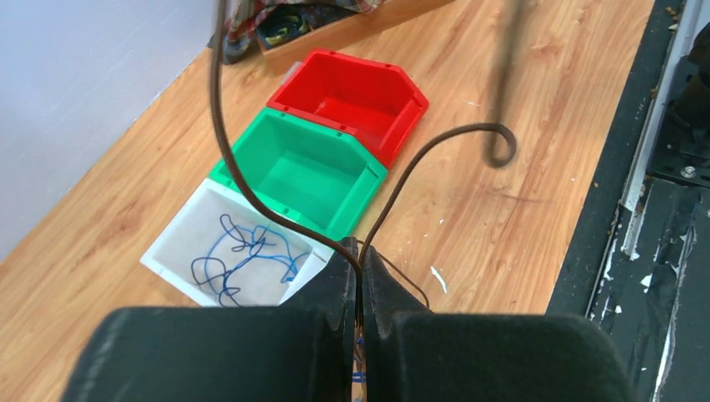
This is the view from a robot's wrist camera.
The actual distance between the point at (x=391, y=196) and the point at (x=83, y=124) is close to 0.513 m.
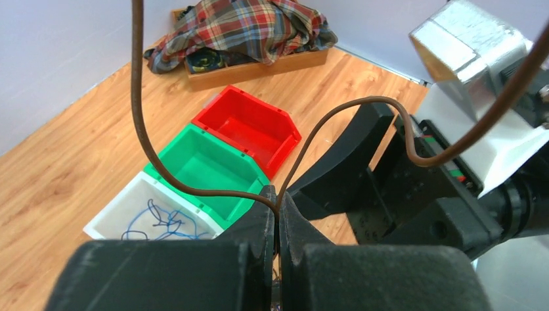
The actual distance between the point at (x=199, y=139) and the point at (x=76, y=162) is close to 0.259 m.
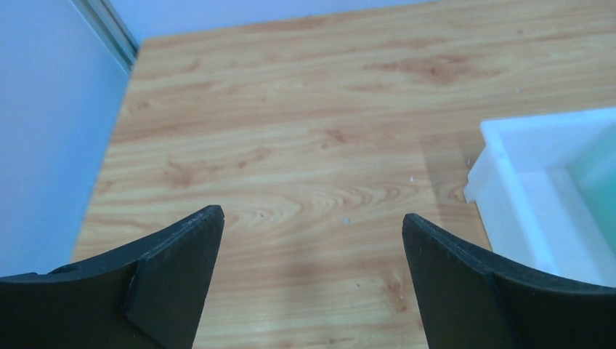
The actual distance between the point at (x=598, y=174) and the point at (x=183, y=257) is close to 0.346 m.
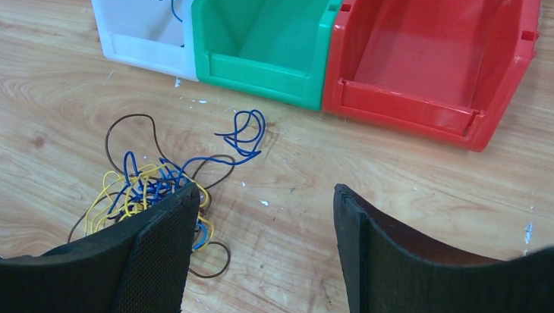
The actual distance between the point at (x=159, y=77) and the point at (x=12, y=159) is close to 0.191 m.
